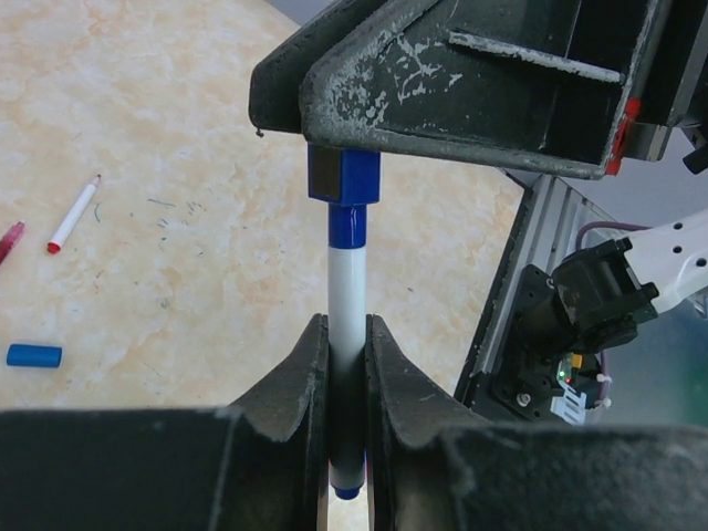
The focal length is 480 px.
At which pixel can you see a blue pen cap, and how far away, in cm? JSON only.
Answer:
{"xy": [344, 177], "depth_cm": 9.9}

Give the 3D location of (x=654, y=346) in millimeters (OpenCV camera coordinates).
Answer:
(392, 106, 624)

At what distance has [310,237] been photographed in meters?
0.488

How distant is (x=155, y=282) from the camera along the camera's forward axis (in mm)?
397

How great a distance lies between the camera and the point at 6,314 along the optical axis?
339mm

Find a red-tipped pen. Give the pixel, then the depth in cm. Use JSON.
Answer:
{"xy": [74, 214], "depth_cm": 39.1}

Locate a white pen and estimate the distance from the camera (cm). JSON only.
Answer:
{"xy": [349, 282], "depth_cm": 11.0}

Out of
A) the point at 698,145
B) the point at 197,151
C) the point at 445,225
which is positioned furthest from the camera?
the point at 445,225

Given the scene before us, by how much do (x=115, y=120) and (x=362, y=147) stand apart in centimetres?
45.3

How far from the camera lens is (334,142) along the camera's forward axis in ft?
0.293

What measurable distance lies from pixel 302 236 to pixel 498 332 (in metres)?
0.235

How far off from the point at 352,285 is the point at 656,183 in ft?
2.353

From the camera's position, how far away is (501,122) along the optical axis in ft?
0.367

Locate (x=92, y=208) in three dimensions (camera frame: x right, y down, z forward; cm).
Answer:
(-22.5, -4.9, 40.6)

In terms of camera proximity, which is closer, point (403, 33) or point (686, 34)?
point (403, 33)

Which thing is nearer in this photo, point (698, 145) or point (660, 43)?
point (660, 43)

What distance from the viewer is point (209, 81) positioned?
54.0 centimetres

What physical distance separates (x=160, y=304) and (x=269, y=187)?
0.173m

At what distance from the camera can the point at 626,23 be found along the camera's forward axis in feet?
0.360

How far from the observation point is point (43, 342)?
13.38 inches
